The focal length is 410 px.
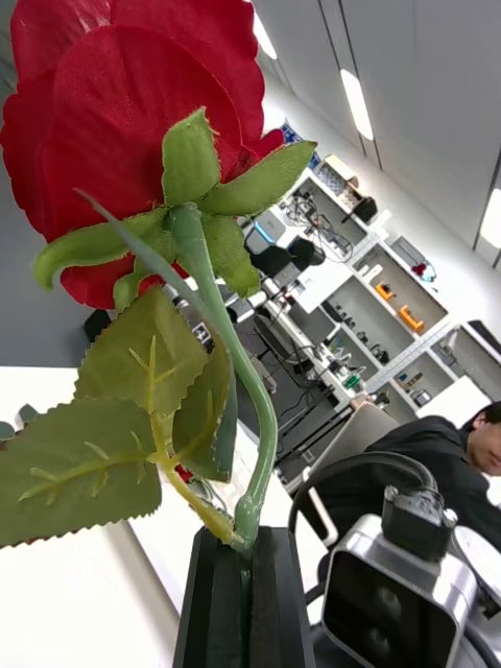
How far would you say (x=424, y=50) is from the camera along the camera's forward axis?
3255 mm

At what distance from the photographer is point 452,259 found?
5.29 m

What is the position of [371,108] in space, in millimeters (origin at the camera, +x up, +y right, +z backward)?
(2574, 1394, -4610)

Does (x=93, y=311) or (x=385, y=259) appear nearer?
(x=93, y=311)

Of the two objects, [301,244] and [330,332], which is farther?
[330,332]

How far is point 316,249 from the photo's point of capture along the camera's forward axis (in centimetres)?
203.9

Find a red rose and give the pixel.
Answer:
[136, 136]

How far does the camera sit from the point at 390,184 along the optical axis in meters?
5.61

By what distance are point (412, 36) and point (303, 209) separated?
7.503 feet

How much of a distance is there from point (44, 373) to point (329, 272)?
237.6cm

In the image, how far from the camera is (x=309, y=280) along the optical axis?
2.85 metres

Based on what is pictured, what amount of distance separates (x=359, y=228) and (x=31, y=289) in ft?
15.13

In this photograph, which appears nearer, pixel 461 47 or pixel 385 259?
pixel 461 47

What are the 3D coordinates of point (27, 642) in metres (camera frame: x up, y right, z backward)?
(-0.288, -0.206, -0.378)

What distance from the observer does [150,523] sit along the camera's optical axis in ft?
1.92

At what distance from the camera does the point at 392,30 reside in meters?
3.36

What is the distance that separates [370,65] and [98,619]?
189.93 inches

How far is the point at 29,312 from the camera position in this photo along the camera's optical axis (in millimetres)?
2048
